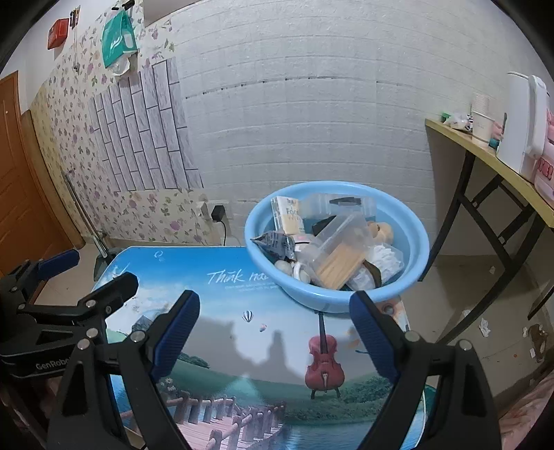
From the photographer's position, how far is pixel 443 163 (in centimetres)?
60.5

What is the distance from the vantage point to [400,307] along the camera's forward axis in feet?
0.843

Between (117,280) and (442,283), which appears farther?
(442,283)

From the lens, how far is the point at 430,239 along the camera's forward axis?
832 millimetres

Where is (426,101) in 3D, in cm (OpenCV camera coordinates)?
(52.1, -45.4, 48.4)

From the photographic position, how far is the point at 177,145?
77.0cm

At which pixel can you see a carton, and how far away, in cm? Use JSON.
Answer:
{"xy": [289, 215], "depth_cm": 32.3}

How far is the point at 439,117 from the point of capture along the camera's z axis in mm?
501

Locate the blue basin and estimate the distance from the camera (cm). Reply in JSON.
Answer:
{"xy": [412, 242], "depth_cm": 25.2}

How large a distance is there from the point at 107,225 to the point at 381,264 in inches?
66.31

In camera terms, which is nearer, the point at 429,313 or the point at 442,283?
the point at 429,313

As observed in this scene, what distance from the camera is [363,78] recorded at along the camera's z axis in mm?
504

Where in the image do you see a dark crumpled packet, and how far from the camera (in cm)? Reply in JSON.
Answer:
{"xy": [273, 242], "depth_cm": 24.3}

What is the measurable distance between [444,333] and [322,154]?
2.927 ft

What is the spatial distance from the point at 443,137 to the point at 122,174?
1.490m

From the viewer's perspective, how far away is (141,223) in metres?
1.117

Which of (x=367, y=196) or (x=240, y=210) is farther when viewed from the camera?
(x=240, y=210)

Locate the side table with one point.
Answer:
[484,156]

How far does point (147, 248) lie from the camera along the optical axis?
1.392 ft

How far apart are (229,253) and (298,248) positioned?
165mm

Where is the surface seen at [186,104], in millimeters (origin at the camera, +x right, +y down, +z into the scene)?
(-333, -490, 648)
